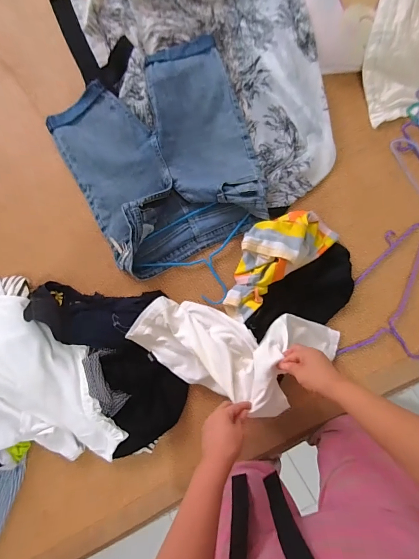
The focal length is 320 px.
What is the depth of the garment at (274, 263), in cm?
70.3
